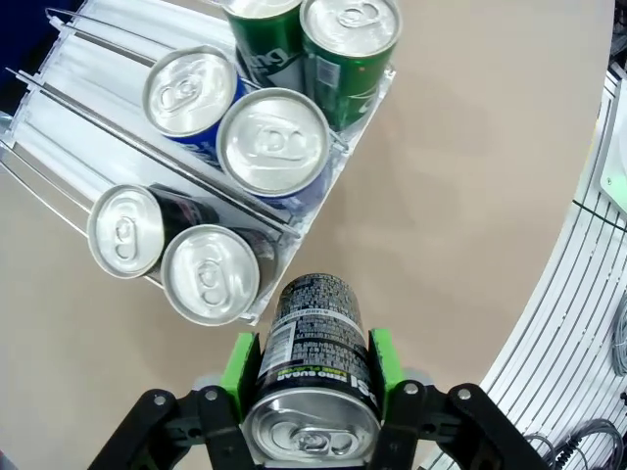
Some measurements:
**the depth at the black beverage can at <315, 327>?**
137 millimeters

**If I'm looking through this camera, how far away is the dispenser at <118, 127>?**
296 millimeters

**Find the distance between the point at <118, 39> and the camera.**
295 millimeters

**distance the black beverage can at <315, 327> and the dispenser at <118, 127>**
287 millimeters

